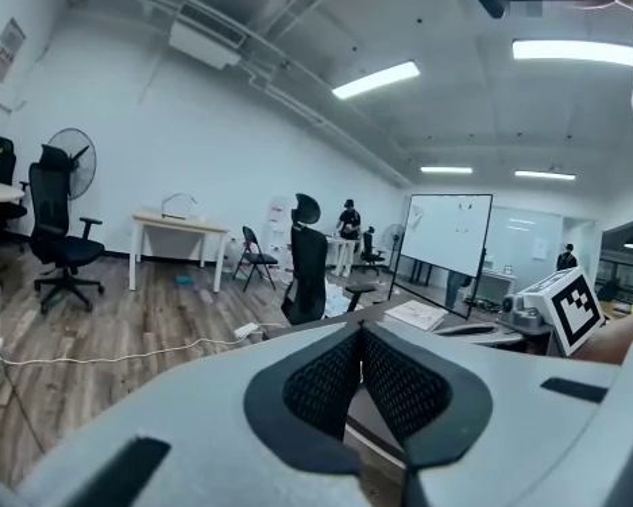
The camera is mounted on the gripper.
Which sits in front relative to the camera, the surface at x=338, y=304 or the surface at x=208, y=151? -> surface at x=338, y=304
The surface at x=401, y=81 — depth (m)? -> 2.5
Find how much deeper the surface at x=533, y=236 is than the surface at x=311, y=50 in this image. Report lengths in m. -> 0.7
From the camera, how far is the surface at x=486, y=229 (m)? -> 1.6
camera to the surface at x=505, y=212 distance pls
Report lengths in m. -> 3.5
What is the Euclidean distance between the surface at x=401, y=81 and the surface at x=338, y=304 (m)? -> 3.6
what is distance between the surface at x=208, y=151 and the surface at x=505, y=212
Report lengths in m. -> 6.1
